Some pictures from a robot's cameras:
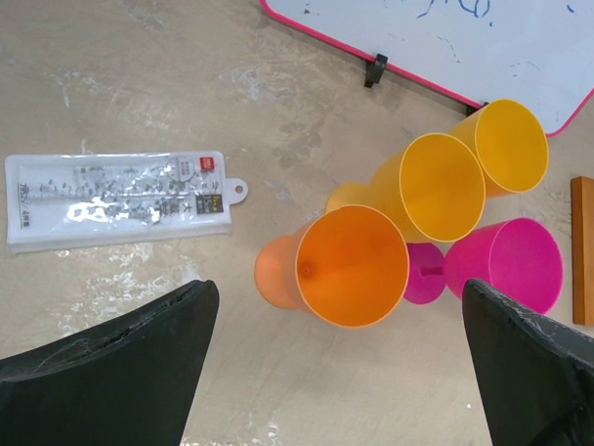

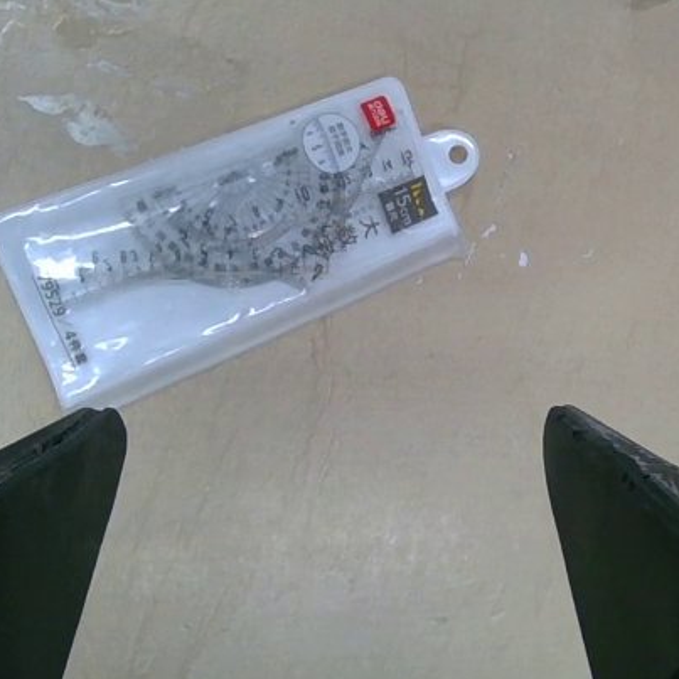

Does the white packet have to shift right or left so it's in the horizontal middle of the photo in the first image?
Right.

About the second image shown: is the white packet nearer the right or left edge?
Left.

